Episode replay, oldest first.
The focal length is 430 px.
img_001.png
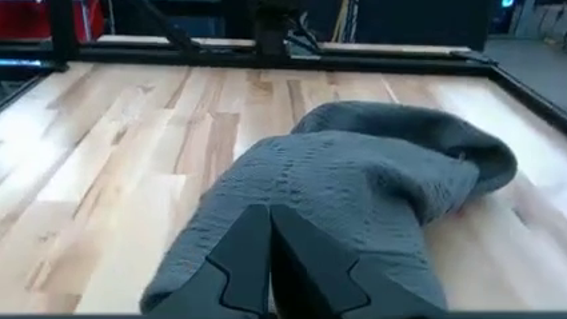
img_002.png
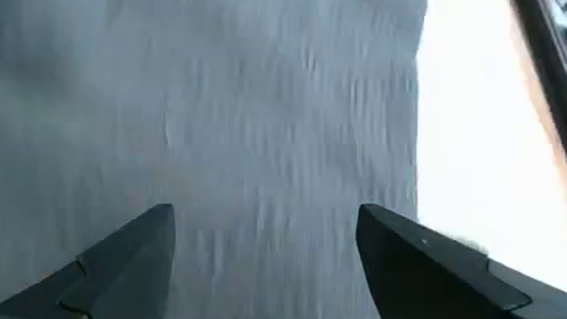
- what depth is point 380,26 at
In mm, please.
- 285 millimetres
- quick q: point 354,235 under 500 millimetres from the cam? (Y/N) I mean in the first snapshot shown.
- Y
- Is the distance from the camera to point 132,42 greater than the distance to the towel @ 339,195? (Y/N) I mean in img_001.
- Y
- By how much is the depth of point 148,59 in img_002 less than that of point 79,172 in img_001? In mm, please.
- 250 millimetres
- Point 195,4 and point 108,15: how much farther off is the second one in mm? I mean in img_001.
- 1445 millimetres
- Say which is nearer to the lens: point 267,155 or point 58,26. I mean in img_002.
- Point 58,26
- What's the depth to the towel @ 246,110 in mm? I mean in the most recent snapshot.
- 195 millimetres
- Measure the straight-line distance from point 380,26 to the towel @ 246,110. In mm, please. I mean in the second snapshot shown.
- 136 millimetres
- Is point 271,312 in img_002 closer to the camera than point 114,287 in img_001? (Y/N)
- Y
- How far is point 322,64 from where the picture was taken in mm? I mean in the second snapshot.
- 238 millimetres
